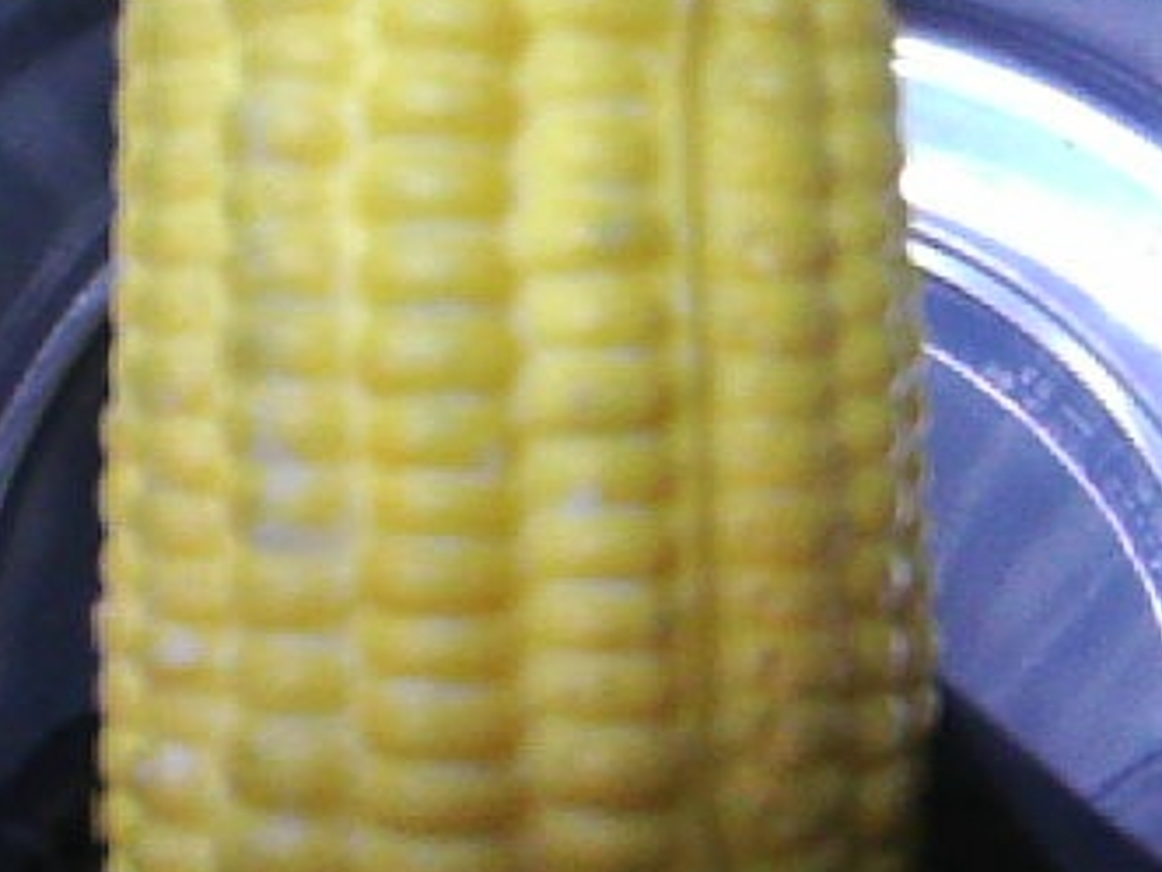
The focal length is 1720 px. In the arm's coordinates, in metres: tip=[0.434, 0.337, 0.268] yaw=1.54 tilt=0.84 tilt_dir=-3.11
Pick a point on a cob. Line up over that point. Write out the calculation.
Cob: at (509, 432)
Where the gripper would land: (522, 828)
Offset right in the image ≈ 0.003 m
Offset up in the image ≈ 0.007 m
Image right, in the arm's axes = (cos(yaw), sin(yaw)) = (cos(1.54), sin(1.54)) = (0.031, 1.000)
Image up, in the arm's axes = (-sin(yaw), cos(yaw)) = (-1.000, 0.031)
Move = offset right × image right + offset up × image up = 0.003 × (0.031, 1.000) + 0.007 × (-1.000, 0.031) = (-0.007, 0.003) m
New position = tip + move = (0.434, 0.337) + (-0.007, 0.003) = (0.427, 0.340) m
Length of the move = √((-0.007)² + 0.003²) = 0.008 m
Lined up before the move (within 0.02 m)? 0.008 < 0.02, so yes
